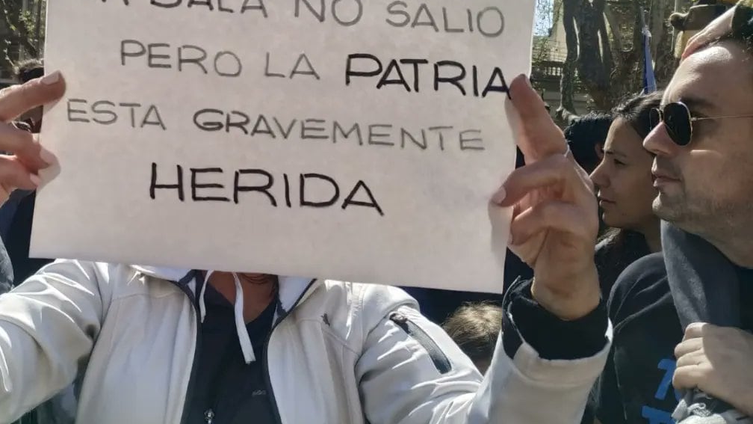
The white jacket sleeve at (467,408) from the cardboard placard at (276,119), distance, in cm? Tell me briefly.
approx 31.8 cm
